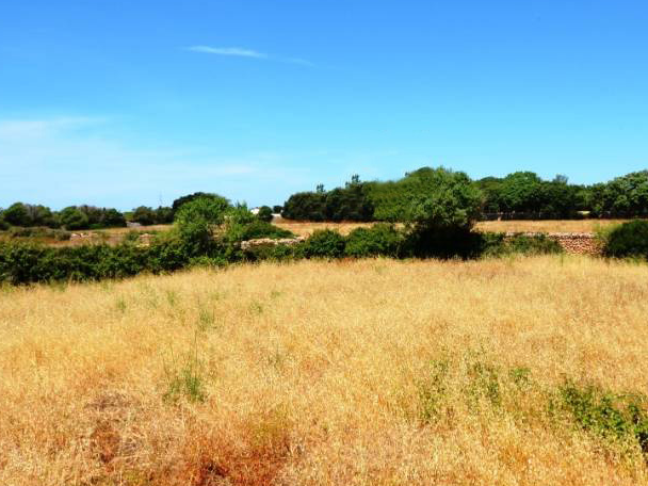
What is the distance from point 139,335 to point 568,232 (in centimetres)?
2467

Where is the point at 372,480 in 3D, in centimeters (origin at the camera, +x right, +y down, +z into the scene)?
(44, 193, 501)

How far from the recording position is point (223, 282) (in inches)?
719

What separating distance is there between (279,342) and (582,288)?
9026 millimetres

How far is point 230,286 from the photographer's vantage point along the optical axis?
17.3m

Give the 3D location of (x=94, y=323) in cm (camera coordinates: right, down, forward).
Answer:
(-432, 146, 1190)

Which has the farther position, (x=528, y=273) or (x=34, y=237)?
(x=34, y=237)

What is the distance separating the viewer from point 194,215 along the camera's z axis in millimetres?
25137

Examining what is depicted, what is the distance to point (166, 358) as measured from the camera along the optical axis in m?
8.89

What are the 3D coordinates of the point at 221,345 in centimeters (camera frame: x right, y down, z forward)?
(-155, 156, 955)

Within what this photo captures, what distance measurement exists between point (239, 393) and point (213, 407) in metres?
0.35

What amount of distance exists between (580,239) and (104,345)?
2396cm

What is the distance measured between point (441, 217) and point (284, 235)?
27.7 feet

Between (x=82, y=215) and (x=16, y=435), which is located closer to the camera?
(x=16, y=435)

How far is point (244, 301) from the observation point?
14089 mm

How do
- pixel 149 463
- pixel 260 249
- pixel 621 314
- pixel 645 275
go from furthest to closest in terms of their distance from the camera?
pixel 260 249
pixel 645 275
pixel 621 314
pixel 149 463

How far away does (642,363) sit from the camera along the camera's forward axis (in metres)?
7.78

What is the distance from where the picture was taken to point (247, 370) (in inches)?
317

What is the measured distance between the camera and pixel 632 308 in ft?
37.8

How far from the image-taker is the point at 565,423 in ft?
19.6

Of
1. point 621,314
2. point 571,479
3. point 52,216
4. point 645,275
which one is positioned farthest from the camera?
point 52,216

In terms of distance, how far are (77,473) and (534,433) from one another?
4213mm

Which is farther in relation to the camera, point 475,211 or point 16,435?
point 475,211
